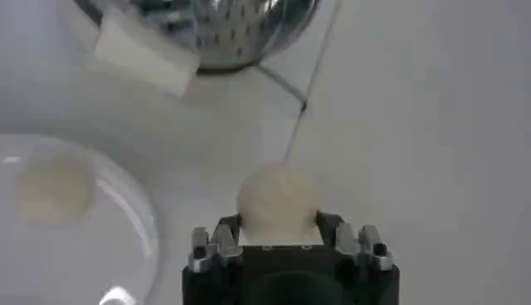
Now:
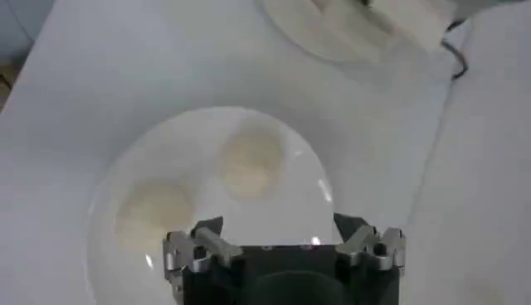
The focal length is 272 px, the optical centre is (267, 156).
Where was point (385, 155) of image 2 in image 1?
[226, 181]
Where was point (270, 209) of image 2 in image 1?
[81, 238]
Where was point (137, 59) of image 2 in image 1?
out of view
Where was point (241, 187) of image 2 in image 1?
[43, 217]
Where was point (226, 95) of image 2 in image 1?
[28, 122]
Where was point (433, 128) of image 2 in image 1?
[280, 156]
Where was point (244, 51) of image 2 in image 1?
[54, 79]
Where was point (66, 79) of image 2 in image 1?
out of view
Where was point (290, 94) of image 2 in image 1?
[113, 123]
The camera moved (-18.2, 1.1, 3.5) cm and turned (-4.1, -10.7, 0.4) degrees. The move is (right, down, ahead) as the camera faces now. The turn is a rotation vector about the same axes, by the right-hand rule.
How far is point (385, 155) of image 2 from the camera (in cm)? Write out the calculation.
Match in image 1: (226, 181)
Lens distortion: small
Without the rotation = (226, 181) rotated by (4.1, 10.7, -0.4) degrees = (277, 161)
Disparity in x = 277 - 385 = -108 px
Pixels from centre = 277 - 267 = 10 px
Depth = (focal length * move right - pixels from centre * move ahead) / disparity = (272 * (-18.2) - 10 * 3.5) / (-108) = (-4950.4 - 35) / (-108) = -4985.4 / (-108) = 46.2 cm
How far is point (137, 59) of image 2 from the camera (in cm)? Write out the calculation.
Match in image 1: out of view, so can't triangulate
Depth by eye ~ 30.7 cm
